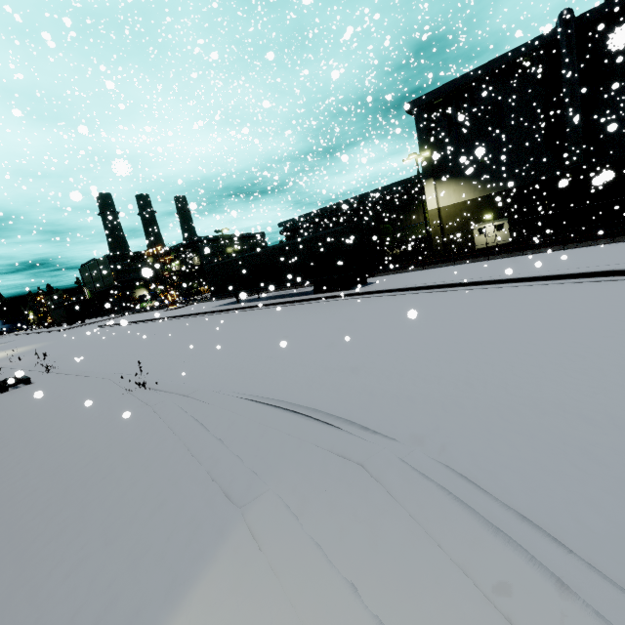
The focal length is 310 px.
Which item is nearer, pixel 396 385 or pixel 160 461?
pixel 160 461

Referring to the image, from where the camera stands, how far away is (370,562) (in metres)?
2.01

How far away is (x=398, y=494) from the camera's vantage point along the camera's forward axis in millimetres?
2461

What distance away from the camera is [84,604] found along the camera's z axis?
212cm

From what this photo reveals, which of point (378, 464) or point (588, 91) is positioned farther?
point (588, 91)

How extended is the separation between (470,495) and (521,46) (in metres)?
36.0

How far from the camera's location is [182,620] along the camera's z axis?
1879 mm

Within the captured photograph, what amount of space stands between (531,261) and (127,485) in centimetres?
1676

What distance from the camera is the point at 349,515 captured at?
94.2 inches

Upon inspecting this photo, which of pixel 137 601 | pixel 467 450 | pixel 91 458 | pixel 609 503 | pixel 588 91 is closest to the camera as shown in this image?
pixel 137 601

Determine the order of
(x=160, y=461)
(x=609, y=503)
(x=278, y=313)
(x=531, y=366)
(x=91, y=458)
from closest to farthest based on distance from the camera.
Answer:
(x=609, y=503) → (x=160, y=461) → (x=91, y=458) → (x=531, y=366) → (x=278, y=313)

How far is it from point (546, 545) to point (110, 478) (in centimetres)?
423

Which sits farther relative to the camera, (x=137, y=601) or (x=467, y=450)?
(x=467, y=450)

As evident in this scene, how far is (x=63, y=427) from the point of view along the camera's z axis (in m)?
5.66

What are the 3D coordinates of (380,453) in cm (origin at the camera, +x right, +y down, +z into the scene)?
(65, 135, 299)

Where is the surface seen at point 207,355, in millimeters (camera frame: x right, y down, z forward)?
(-3443, 1425, 10250)

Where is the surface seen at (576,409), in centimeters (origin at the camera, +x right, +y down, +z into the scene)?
(296, 109, 350)

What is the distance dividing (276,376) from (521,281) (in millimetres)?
9464

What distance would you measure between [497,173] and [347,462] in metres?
34.3

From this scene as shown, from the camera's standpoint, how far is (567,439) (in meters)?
3.07

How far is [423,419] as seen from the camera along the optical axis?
13.0 feet

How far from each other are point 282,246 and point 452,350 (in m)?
16.2

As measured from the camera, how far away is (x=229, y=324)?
16500mm
